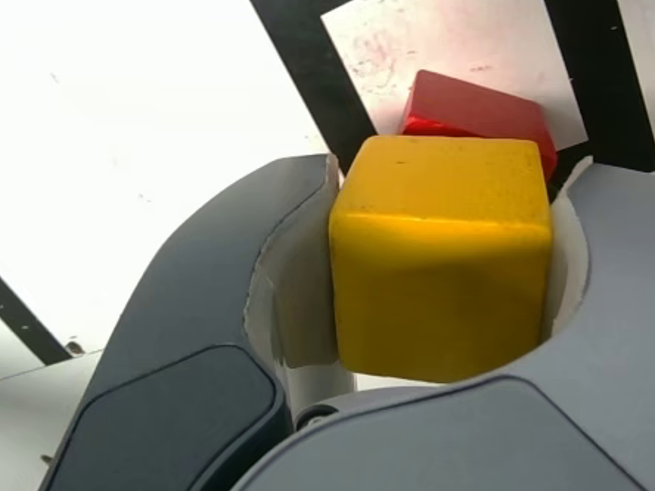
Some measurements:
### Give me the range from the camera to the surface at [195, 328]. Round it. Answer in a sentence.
The camera sees the surface at [195, 328] at a depth of 8 cm.

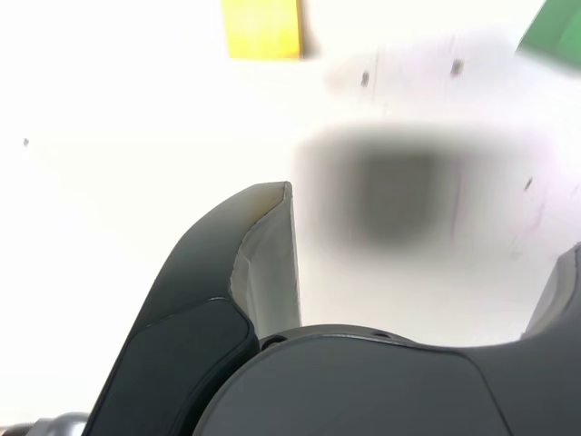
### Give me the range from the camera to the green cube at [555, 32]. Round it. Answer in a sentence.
The camera sees the green cube at [555, 32] at a depth of 21 cm.

